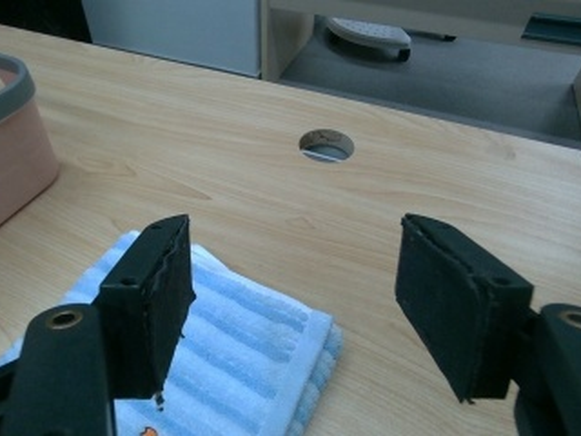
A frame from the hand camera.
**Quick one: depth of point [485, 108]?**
The depth is 1.510 m.

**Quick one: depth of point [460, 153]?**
The depth is 0.358 m.

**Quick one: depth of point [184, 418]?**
The depth is 0.184 m.

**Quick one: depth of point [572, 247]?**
The depth is 0.288 m.

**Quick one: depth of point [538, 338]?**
The depth is 0.067 m.

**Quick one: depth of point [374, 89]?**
The depth is 1.571 m.

